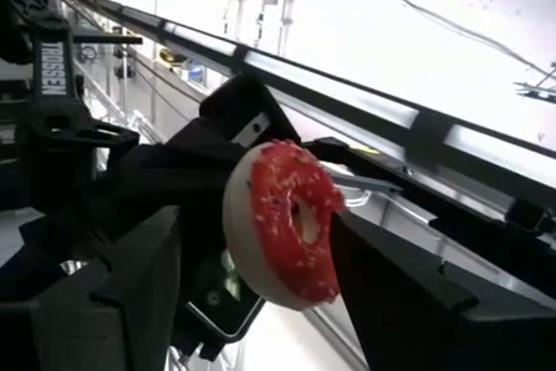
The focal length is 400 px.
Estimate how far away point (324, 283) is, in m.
0.111
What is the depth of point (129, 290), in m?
0.062
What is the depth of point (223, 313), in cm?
20.5
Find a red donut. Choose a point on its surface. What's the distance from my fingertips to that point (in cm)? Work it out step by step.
Where the fingertips would meet: at (262, 226), depth ≈ 11.0 cm
Red donut: at (284, 197), depth ≈ 11.6 cm
Forward = object depth - fingertip depth = 11.6 - 11.0 = 0.6 cm
Right of the fingertips ≈ 0.7 cm
Down from the fingertips ≈ -0.7 cm
Total distance = √(forward² + right² + down²) = √(0.6² + 0.7² + (-0.7)²) = 1.2 cm
